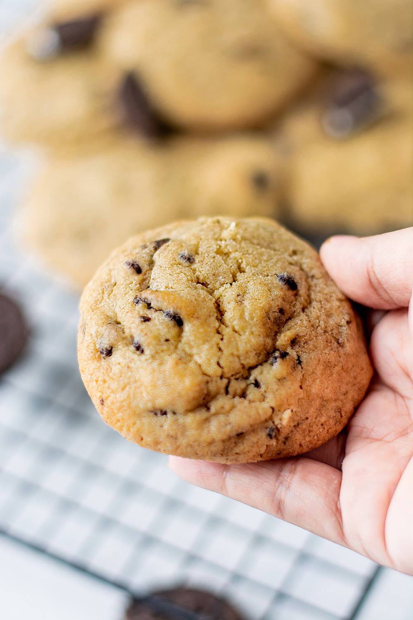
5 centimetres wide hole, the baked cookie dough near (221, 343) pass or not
no
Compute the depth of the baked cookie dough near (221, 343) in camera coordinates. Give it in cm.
23.7 centimetres
